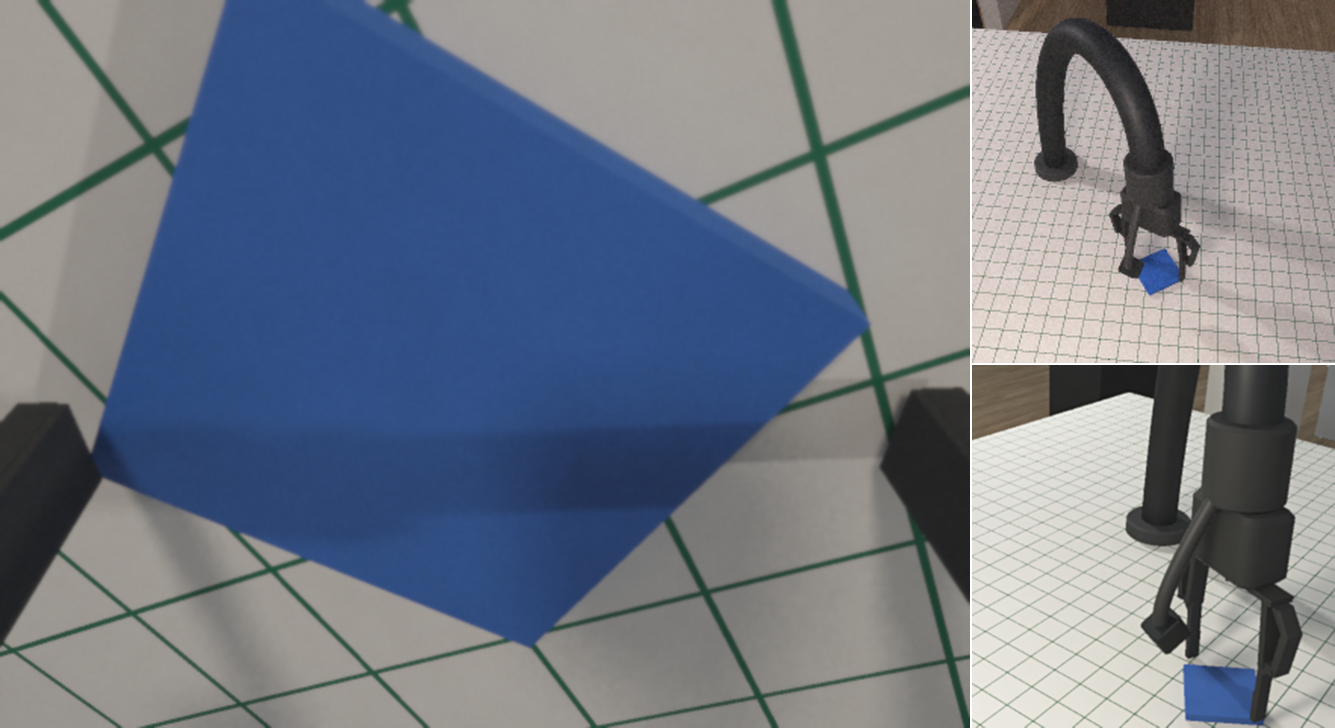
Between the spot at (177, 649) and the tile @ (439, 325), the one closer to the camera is the tile @ (439, 325).
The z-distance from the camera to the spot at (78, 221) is 3.3in.
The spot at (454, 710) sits 5.5in from the camera.
